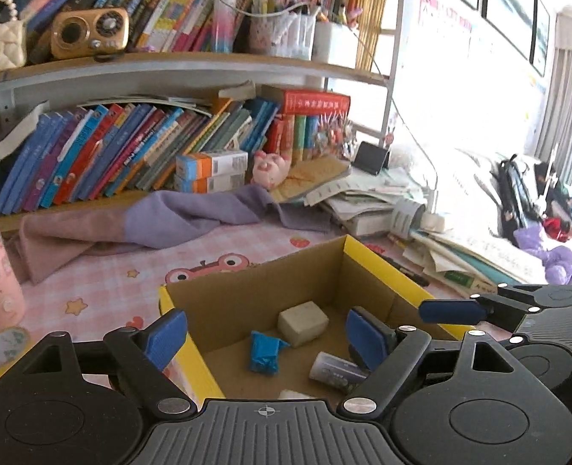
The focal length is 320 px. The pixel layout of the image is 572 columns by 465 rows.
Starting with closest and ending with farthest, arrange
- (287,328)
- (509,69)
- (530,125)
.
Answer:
(287,328) < (509,69) < (530,125)

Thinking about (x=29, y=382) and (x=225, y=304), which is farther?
(x=225, y=304)

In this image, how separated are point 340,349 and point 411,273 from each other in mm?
237

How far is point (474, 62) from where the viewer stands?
1345 millimetres

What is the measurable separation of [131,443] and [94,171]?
64.8 cm

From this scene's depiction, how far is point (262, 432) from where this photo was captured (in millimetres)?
52

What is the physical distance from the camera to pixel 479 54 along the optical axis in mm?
1340

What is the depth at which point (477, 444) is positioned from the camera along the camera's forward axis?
1.67 inches

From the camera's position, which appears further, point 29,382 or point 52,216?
point 52,216

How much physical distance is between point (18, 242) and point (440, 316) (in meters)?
0.606

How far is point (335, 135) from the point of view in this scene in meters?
0.771

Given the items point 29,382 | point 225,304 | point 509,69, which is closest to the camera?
point 29,382

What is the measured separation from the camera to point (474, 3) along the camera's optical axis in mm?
1129

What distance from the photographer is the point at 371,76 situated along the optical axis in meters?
0.720

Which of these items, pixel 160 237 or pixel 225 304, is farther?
pixel 160 237

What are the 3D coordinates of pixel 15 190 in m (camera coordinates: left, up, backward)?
(0.545, 0.089, -0.465)

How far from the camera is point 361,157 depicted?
783mm

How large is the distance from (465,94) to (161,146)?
62.43 inches

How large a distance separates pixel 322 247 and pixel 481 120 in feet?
6.005

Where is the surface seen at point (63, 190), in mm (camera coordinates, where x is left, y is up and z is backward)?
(452, 88, -531)

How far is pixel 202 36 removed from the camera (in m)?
0.544

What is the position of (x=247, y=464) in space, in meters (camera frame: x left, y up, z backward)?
(0.006, -0.040, -0.043)

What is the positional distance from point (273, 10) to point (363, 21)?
0.289 meters
